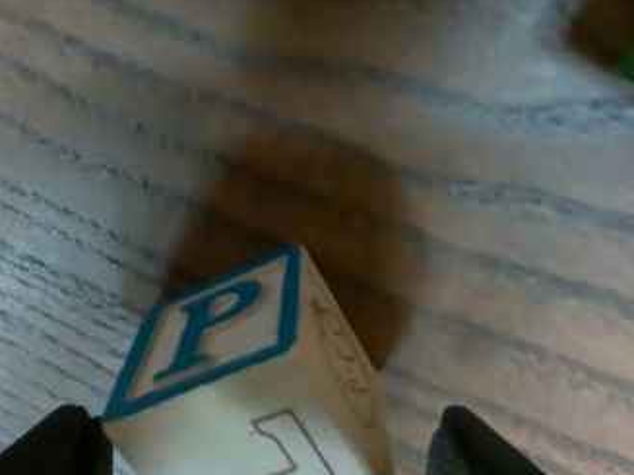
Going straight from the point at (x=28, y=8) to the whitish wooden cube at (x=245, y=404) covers 6 cm.
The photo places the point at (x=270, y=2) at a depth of 9 cm.
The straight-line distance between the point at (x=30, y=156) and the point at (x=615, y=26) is 9 cm.
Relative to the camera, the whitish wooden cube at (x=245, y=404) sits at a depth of 8 cm.
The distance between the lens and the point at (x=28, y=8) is 9 cm.
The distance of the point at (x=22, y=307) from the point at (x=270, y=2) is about 7 cm.
